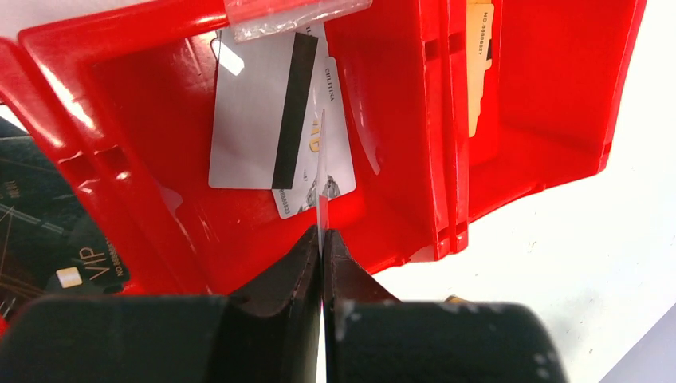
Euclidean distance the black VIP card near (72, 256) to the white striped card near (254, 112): 0.117 m
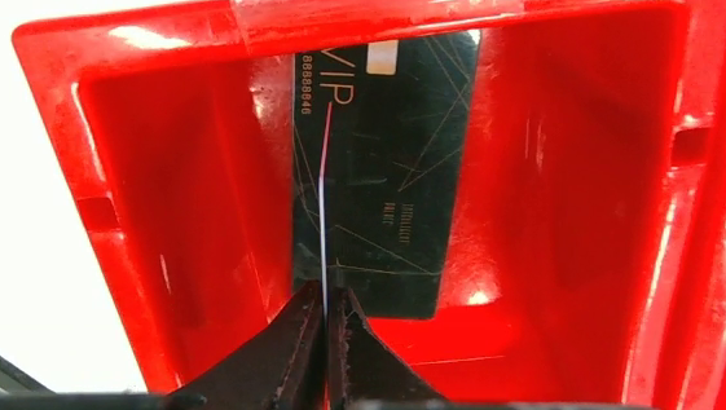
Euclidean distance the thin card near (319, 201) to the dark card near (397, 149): 0.031 m
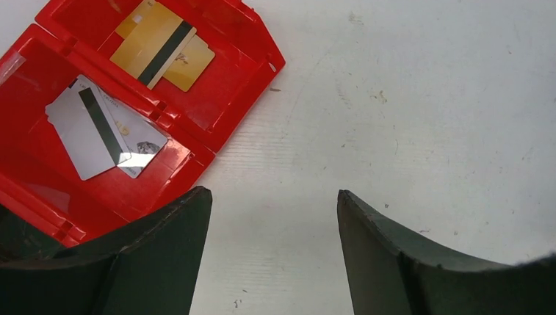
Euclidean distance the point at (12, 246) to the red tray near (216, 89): 0.258 m
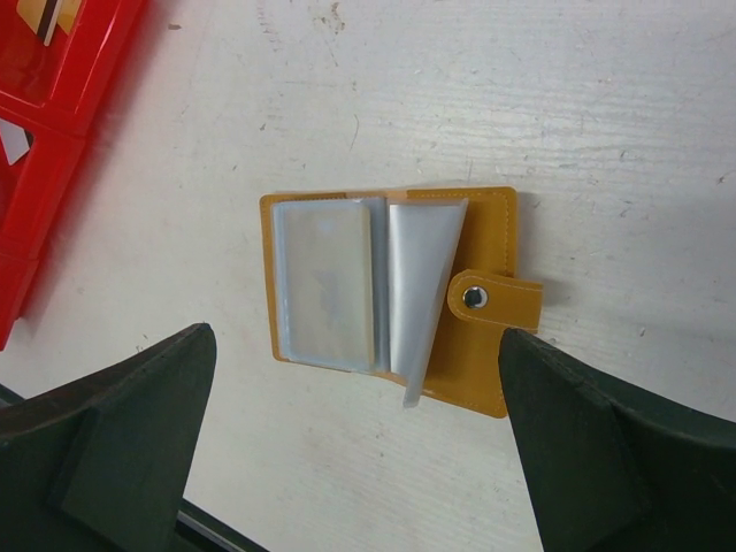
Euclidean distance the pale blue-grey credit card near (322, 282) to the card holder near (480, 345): 0.094 m
